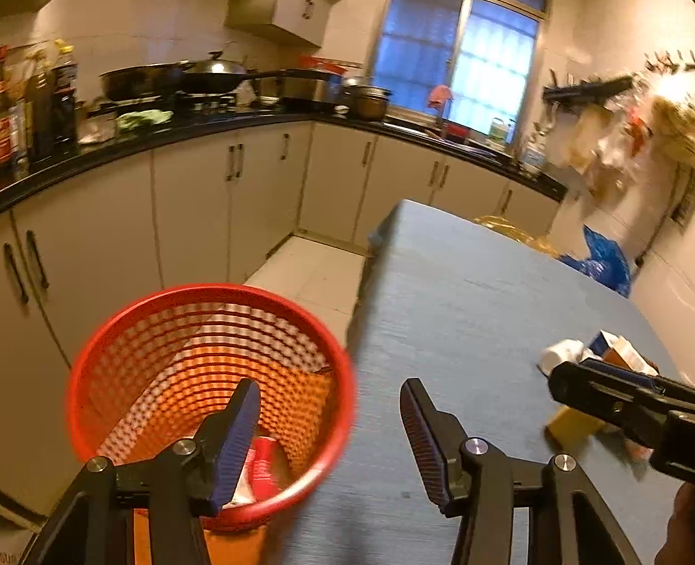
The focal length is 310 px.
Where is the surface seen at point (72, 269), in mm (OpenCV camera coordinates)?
(-575, -39, 469)

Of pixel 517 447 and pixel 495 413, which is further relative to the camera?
pixel 495 413

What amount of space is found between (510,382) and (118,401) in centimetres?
34.5

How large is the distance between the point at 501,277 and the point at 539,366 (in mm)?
180

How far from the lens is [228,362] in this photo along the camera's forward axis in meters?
0.272

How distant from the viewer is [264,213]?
1.391 m

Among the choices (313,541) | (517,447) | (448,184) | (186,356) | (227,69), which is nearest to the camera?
(313,541)

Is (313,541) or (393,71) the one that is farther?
(393,71)

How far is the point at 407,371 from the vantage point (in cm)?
23.8

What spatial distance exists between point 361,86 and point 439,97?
1.603ft

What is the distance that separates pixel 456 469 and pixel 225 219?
115.5 cm

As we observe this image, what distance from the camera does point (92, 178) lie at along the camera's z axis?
17.96 inches

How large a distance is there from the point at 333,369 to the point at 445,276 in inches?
8.92

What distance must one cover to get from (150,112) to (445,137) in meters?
1.700

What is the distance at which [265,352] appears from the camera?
27.0 centimetres

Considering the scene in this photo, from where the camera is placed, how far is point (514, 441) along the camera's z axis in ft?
0.645

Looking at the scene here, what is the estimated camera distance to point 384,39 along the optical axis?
1758 mm

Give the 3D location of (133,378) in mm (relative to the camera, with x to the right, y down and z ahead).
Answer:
(-189, 83, 221)

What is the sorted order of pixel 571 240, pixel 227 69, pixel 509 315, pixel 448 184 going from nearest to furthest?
pixel 509 315, pixel 227 69, pixel 571 240, pixel 448 184

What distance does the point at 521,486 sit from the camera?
2.31 inches

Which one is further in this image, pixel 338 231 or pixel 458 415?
pixel 338 231

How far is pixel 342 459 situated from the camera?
16.5 centimetres

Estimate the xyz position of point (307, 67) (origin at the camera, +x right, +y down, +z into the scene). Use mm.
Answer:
(-216, -1278, 1524)
